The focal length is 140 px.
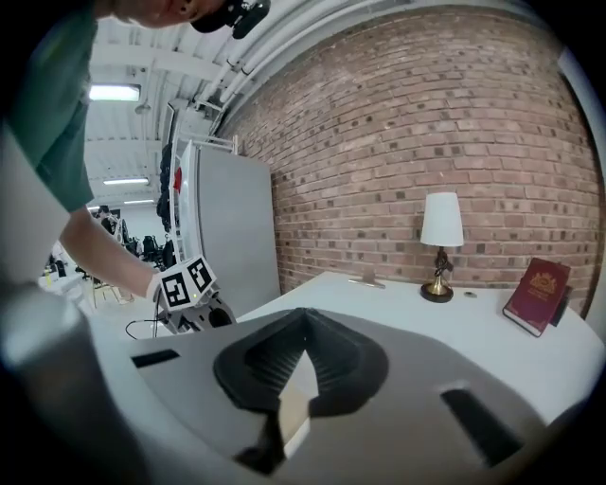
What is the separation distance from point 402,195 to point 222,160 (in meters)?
0.95

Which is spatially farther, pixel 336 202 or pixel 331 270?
pixel 331 270

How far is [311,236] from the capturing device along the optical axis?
903mm

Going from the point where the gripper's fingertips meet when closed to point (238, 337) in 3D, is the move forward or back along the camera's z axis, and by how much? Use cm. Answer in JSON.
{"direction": "back", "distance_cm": 5.0}

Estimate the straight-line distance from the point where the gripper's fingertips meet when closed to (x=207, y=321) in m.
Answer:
0.21

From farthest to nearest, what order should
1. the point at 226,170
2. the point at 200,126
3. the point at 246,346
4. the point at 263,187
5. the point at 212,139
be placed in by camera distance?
the point at 200,126 > the point at 212,139 > the point at 263,187 > the point at 226,170 > the point at 246,346

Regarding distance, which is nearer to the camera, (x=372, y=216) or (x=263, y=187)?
(x=372, y=216)

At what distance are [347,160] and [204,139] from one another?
1307 mm

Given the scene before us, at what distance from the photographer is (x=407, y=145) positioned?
495 mm

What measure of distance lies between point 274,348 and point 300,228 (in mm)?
899

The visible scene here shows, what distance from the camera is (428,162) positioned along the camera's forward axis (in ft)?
1.50

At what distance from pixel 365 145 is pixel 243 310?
3.859ft

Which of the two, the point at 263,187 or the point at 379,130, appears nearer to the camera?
the point at 379,130

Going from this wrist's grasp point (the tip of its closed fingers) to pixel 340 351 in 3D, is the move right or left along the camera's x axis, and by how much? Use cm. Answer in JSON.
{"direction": "right", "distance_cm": 2.5}

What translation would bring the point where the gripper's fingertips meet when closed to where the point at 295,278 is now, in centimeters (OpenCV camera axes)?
(-6.2, 26.3, 94.1)

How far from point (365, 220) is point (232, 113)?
219.2 centimetres

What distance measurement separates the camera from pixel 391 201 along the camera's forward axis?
23.23 inches

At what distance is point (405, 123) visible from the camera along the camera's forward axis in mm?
472

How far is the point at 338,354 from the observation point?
0.198 feet

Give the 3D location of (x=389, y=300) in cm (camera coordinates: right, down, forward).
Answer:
(31.9, 24.1, 46.6)

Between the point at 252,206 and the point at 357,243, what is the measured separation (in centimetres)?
67.1

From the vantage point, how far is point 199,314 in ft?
0.64

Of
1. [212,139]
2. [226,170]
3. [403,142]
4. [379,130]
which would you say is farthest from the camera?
[212,139]

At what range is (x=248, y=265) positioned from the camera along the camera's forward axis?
852mm

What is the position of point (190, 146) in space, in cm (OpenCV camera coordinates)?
(-57.9, -46.0, 53.3)

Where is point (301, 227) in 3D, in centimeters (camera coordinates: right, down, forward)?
(-2.3, -6.2, 94.7)

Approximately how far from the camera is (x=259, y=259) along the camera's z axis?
0.92 meters
